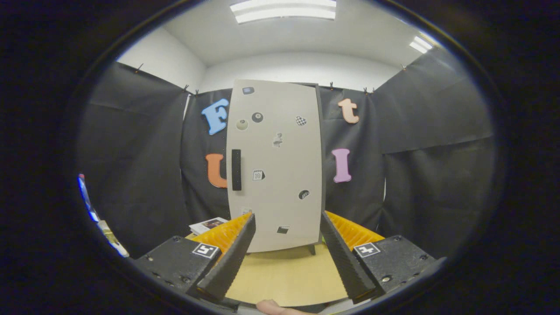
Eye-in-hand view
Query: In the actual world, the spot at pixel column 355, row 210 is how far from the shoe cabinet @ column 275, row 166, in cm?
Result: I get 101.8 cm.
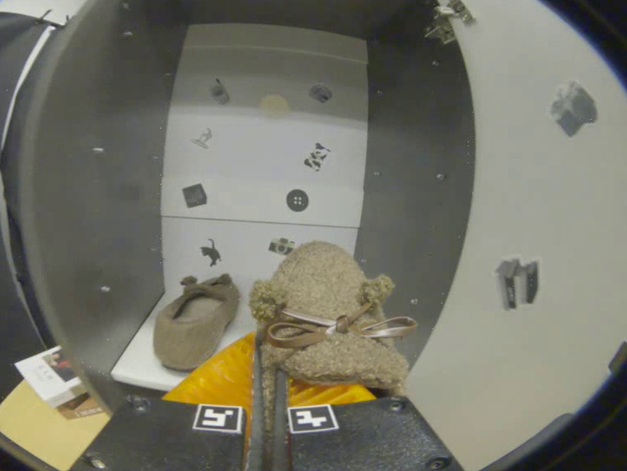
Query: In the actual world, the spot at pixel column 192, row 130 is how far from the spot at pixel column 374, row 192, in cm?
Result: I get 32.8 cm.
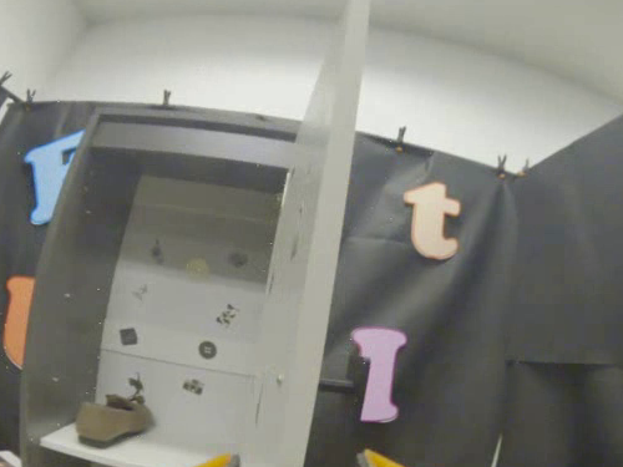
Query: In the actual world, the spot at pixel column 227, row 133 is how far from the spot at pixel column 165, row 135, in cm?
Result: I get 7.0 cm.
